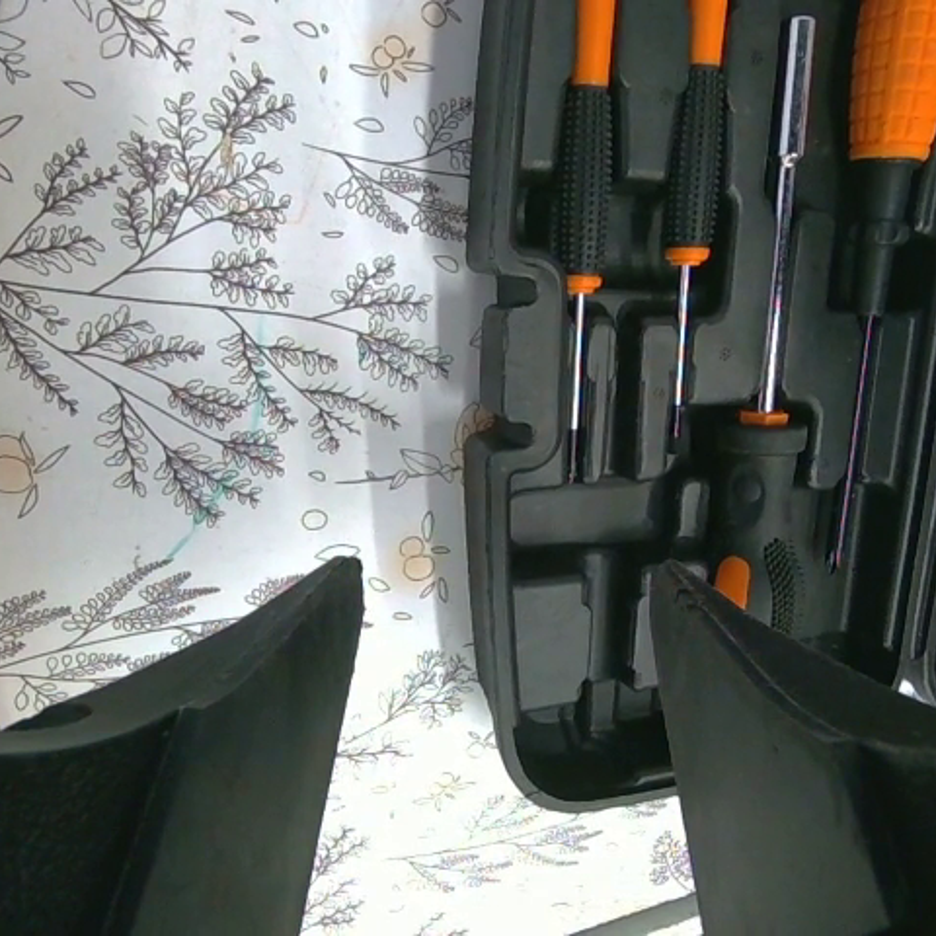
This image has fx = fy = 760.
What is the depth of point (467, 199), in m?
0.194
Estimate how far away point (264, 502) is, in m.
0.192
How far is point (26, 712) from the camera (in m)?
0.183
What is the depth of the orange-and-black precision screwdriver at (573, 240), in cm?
19.0
